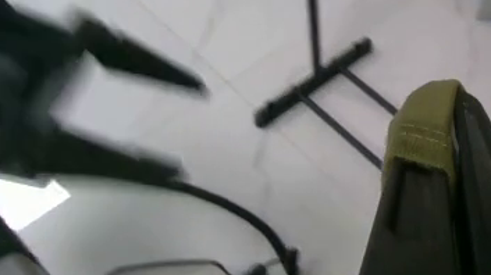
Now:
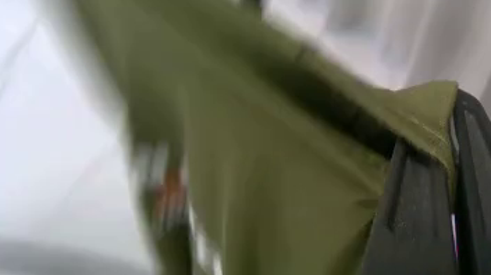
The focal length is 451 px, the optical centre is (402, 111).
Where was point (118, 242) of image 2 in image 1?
[193, 162]
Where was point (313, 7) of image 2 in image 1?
out of view
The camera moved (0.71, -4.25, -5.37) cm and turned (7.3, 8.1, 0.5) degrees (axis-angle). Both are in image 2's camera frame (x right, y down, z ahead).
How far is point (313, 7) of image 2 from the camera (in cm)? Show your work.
In image 1: out of view, so can't triangulate
Depth: about 172.8 cm
